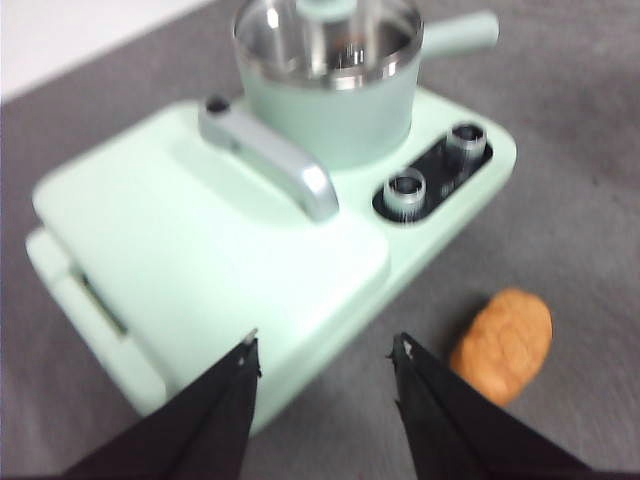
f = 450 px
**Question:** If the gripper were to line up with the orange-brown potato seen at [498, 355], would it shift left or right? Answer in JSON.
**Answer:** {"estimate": "right"}

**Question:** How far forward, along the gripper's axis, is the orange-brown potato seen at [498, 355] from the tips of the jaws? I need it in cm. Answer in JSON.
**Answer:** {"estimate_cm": 15.1}

